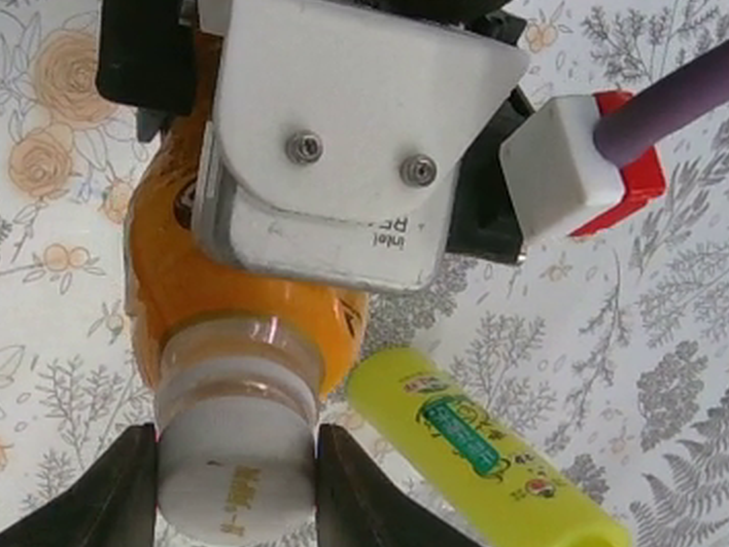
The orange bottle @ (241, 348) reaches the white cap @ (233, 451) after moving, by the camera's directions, 0.1 cm to the left, 1.7 cm down and 1.3 cm back.
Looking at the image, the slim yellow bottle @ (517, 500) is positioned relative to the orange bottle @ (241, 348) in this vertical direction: down.
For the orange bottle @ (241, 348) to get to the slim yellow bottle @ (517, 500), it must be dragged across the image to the right.
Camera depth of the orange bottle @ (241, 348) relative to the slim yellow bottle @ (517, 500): closer.
